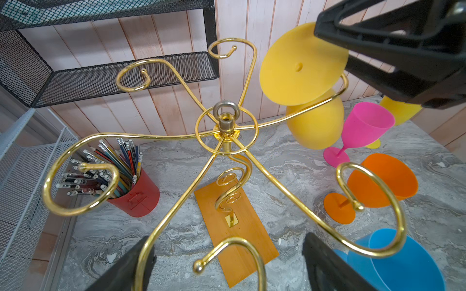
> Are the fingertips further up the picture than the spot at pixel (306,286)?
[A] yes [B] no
A
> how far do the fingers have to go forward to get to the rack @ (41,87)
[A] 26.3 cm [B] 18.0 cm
A
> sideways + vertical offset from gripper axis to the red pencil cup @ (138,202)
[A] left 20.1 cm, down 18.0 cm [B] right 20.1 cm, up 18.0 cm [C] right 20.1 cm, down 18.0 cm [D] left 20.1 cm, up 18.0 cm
A
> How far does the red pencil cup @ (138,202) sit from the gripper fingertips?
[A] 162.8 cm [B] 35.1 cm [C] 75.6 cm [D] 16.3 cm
B
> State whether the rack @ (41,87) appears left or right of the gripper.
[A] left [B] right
A
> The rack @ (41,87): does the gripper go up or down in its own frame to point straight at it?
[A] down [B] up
B
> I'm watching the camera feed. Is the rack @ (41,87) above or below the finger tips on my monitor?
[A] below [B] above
B
